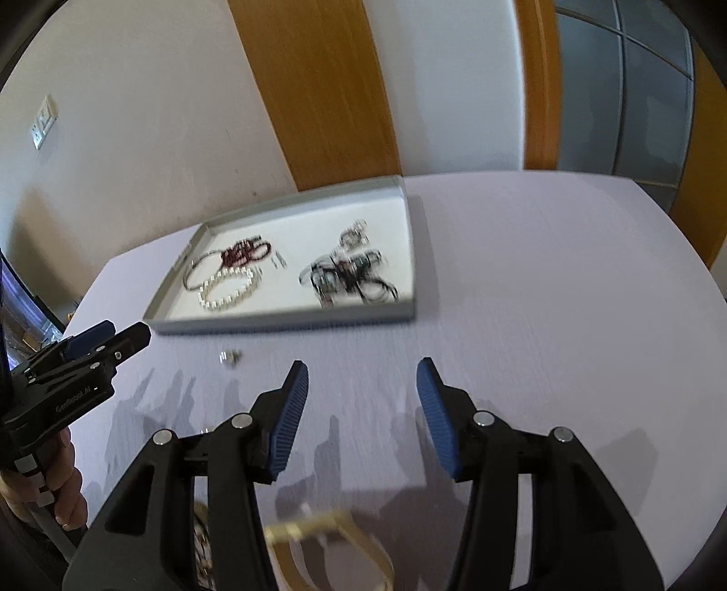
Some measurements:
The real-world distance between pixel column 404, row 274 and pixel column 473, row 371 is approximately 11 cm.
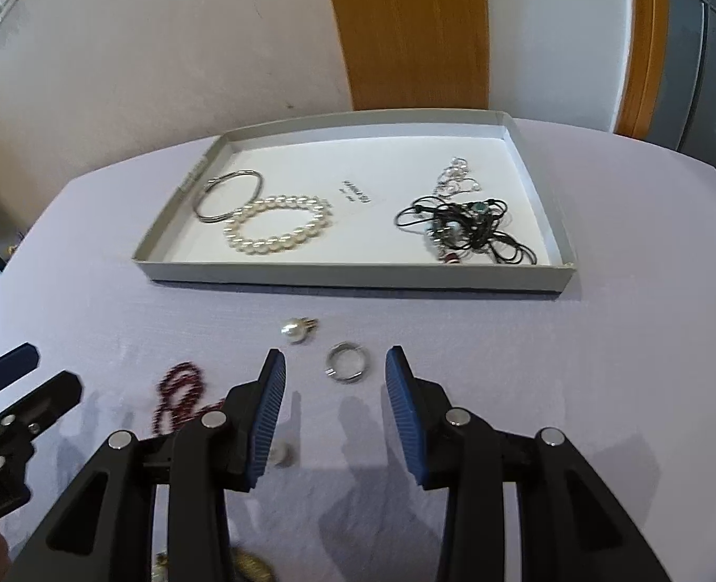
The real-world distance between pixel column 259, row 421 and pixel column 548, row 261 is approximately 19 cm.
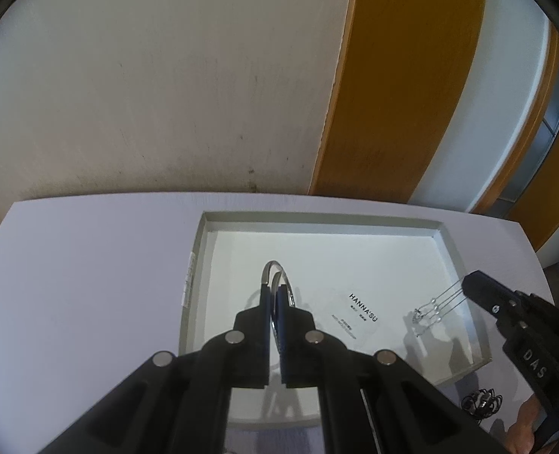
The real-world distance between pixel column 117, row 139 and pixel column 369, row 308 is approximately 36 cm.
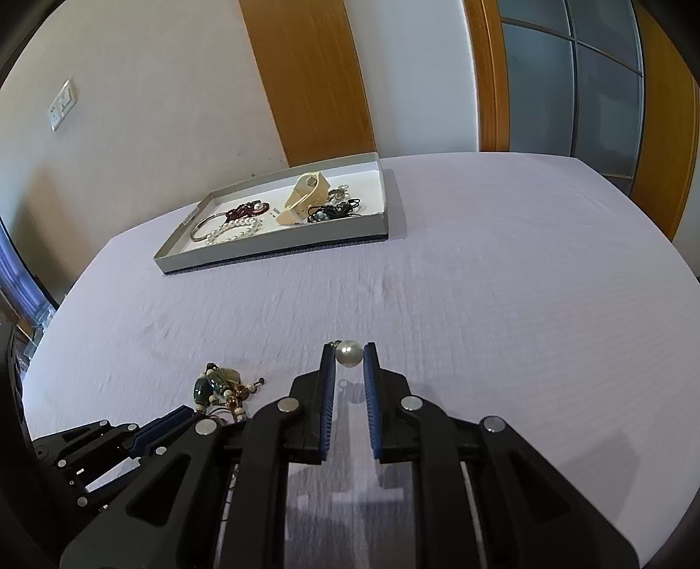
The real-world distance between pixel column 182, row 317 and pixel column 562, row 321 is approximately 34 cm.
